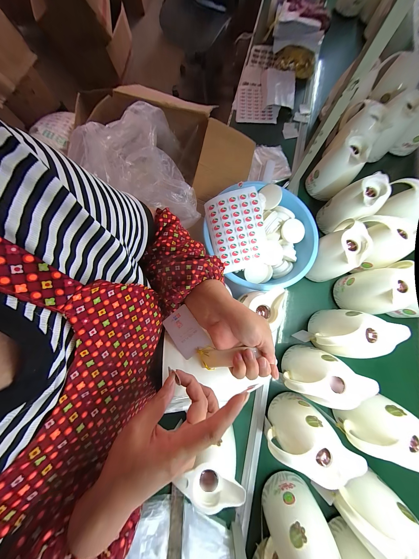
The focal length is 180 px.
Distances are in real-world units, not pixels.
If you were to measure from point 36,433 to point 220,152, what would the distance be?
2.750 feet

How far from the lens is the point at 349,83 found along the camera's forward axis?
0.419 meters

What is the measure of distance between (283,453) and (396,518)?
281 millimetres

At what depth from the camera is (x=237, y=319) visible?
0.234 meters

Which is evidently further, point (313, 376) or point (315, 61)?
point (315, 61)

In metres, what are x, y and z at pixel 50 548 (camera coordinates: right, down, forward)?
(-0.142, 0.240, 0.159)

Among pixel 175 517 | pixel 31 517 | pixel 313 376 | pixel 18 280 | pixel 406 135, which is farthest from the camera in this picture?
pixel 406 135

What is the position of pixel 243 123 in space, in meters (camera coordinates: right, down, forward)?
(0.145, -0.655, 0.750)

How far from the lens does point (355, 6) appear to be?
87.0 centimetres

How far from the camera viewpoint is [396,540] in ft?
1.215

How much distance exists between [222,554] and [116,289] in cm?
85.0

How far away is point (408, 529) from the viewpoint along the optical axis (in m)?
0.386

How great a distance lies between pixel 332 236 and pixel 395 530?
69.5 cm

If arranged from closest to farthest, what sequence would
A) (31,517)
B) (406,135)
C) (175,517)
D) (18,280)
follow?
(18,280), (31,517), (175,517), (406,135)

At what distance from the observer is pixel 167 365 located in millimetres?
268

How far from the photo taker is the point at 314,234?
1.894ft

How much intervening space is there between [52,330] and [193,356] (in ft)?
0.571

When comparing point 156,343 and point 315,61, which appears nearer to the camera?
point 156,343

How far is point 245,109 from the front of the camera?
2.395 feet

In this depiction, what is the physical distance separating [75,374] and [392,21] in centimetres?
76.6

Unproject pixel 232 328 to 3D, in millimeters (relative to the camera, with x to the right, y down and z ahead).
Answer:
(31, 65, 235)

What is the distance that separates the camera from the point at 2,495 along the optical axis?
0.153 m

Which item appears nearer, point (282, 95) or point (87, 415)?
point (87, 415)
